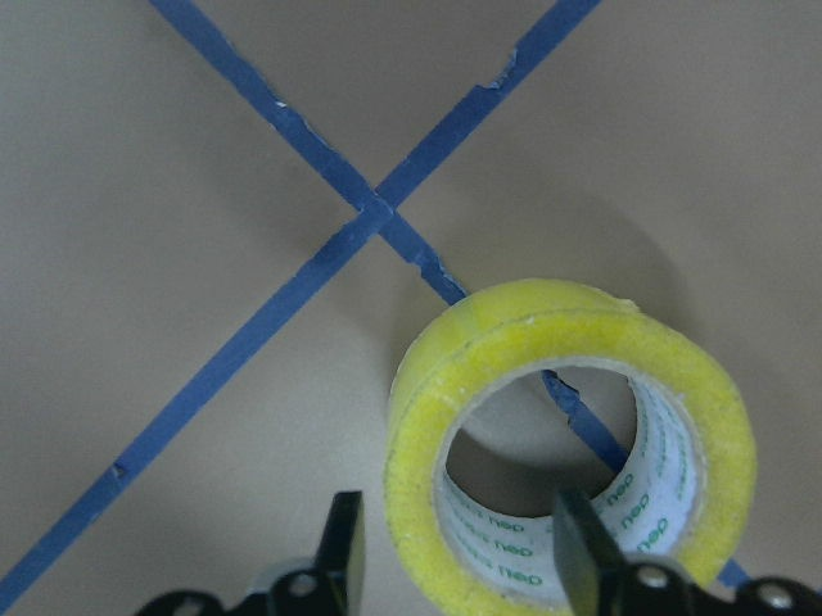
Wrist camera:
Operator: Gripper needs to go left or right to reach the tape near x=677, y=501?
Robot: right
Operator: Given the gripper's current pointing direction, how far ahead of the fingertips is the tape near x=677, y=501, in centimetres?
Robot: 3.0 cm
